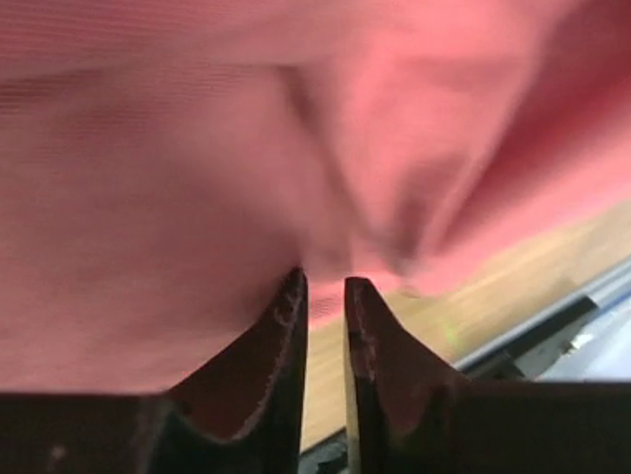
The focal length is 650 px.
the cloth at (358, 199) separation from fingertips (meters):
0.03
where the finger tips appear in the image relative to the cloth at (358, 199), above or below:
below
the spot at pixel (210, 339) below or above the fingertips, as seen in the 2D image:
below
